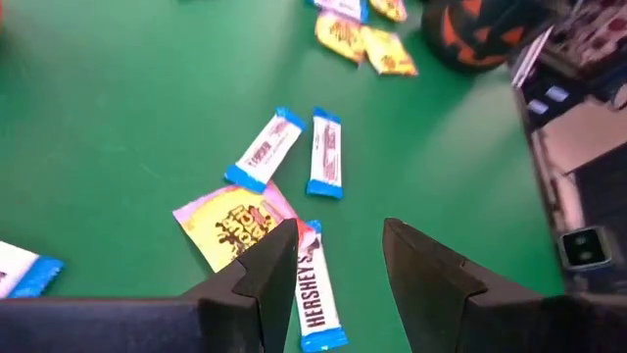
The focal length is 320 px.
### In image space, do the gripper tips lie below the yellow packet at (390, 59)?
yes

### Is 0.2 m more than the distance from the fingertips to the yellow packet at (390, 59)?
no

